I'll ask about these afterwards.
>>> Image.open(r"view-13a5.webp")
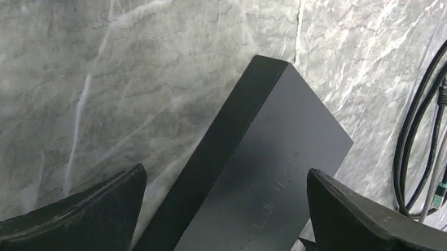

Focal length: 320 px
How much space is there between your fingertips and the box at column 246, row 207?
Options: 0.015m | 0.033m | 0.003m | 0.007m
0.033m
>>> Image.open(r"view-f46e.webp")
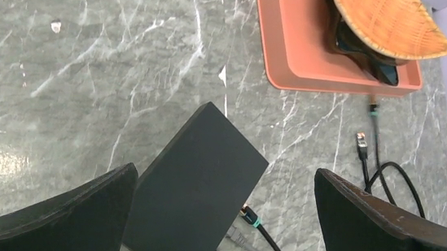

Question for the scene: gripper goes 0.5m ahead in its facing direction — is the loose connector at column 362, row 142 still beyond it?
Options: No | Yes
No
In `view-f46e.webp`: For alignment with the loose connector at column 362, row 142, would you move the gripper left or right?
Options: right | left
right
